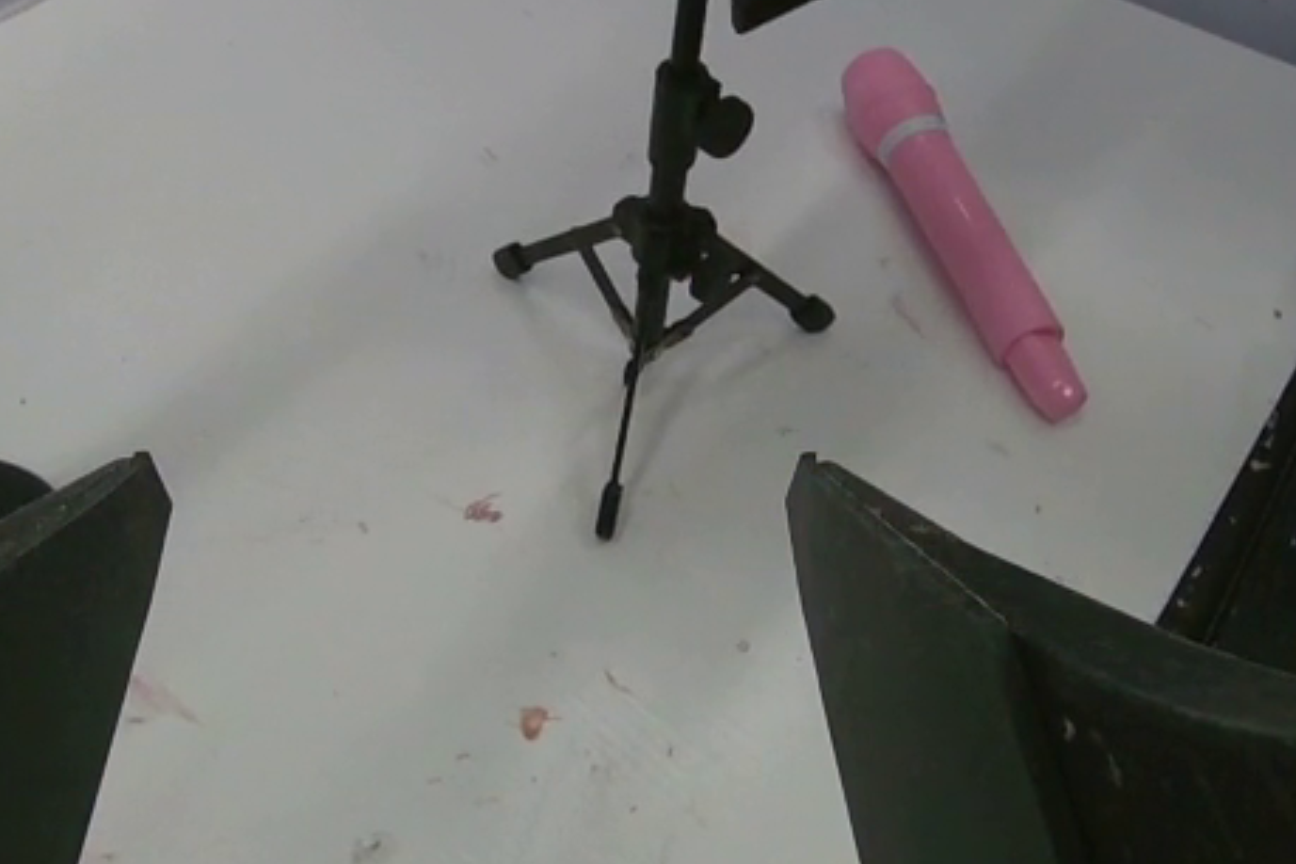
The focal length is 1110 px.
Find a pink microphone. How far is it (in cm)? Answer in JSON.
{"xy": [893, 105], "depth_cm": 58.0}
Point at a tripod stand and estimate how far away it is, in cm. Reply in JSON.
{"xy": [673, 238], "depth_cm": 43.5}
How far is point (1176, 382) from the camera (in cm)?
50.9
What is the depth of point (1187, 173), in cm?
60.3
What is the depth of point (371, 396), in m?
0.50
